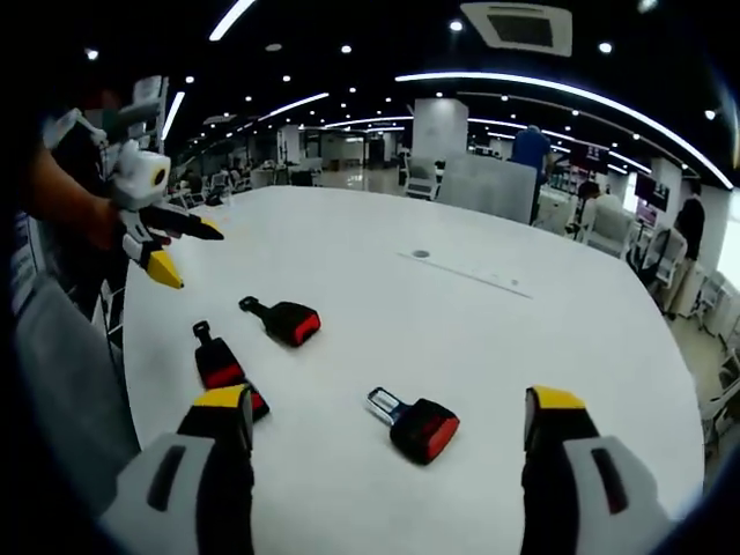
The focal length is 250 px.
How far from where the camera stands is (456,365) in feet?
0.871

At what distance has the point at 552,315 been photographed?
0.346m

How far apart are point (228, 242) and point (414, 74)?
5091 millimetres

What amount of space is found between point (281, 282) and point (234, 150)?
6.981m

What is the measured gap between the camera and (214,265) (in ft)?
1.575

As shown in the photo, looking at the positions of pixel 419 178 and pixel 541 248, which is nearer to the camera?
pixel 541 248

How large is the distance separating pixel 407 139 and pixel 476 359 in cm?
646.9

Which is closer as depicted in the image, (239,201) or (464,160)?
(464,160)

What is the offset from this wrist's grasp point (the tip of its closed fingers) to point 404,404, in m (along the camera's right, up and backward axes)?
(0.020, -0.051, -0.081)

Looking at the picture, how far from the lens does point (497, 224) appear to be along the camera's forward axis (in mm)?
816

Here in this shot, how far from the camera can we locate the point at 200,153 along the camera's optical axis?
15.086 feet

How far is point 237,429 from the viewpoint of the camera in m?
0.070

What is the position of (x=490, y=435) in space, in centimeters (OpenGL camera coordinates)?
(10.8, -14.7, -18.3)

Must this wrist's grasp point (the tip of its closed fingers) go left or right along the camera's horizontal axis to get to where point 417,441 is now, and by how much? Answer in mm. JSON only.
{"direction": "right", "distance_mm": 27}

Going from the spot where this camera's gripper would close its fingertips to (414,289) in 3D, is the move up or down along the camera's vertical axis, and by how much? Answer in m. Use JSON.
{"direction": "up", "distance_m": 0.050}

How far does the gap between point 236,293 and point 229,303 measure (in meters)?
0.031

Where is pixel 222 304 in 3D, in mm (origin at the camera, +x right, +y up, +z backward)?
(-264, -37, -352)

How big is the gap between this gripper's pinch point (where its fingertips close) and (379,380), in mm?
131

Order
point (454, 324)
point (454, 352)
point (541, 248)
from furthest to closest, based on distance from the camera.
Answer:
point (541, 248) > point (454, 324) > point (454, 352)

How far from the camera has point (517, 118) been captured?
14.762ft

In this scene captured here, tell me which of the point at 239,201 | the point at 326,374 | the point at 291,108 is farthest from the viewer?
the point at 291,108

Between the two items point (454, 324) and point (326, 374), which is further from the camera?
point (454, 324)

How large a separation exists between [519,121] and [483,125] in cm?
103.1

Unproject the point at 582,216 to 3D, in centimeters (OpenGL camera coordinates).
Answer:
(197.9, 64.4, -169.0)

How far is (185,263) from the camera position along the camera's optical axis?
0.490 metres

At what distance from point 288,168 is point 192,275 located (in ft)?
18.866

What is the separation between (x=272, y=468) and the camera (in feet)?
0.492
